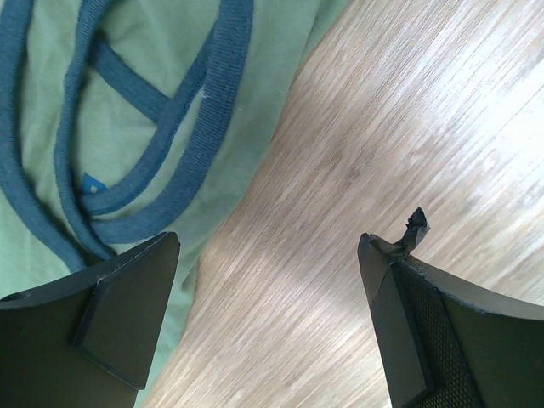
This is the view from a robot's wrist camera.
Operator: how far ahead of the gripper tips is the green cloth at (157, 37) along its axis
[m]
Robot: approximately 0.099 m
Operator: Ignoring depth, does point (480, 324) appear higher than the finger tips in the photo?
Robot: no
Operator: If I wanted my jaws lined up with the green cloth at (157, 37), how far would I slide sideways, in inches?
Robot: 2.3 in left
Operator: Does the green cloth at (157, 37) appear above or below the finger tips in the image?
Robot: above
